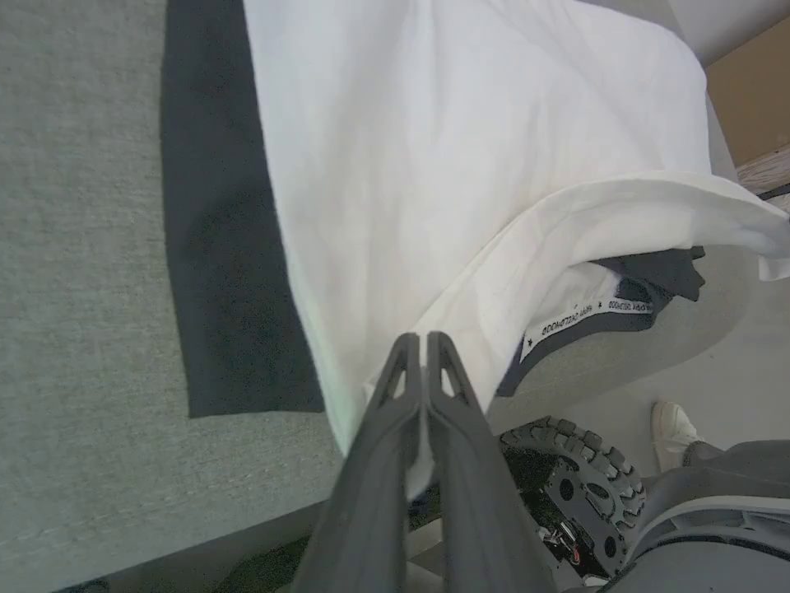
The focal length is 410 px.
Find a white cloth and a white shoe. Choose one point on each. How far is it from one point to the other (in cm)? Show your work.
White cloth: pixel (485, 124), depth ≈ 17.3 cm
White shoe: pixel (676, 435), depth ≈ 93.3 cm
Difference across the image ≈ 67.7 cm
Depth difference = 93.3 - 17.3 = 76.0 cm
Total distance = sqrt(difference across the image^2 + depth difference^2) = sqrt(67.7^2 + 76.0^2) = 101.8 cm
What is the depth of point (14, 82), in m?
0.11
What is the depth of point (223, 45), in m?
0.14
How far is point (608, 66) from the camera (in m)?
0.26
